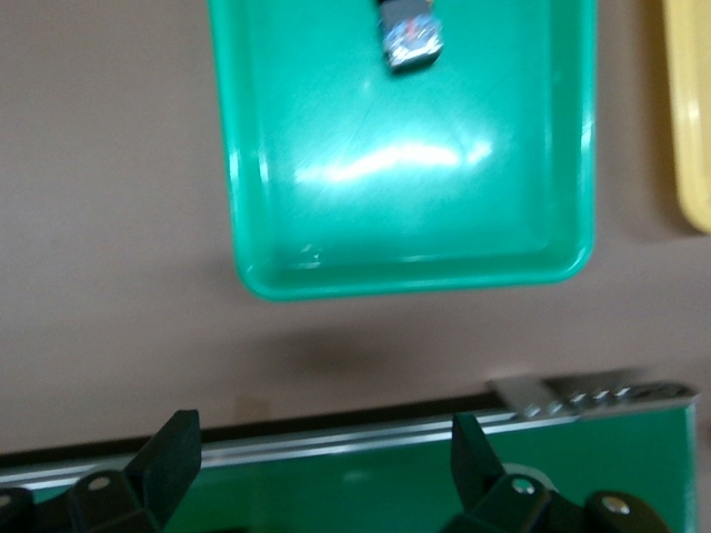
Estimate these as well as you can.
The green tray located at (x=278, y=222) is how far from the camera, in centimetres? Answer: 32.4 centimetres
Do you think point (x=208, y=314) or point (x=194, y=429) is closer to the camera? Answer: Point (x=194, y=429)
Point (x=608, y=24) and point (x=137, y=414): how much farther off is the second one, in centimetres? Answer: 4.7 centimetres
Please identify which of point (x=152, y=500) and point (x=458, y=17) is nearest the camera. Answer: Point (x=152, y=500)
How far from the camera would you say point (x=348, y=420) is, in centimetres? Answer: 34.7 centimetres
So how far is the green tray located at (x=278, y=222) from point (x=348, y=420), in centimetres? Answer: 16.7 centimetres
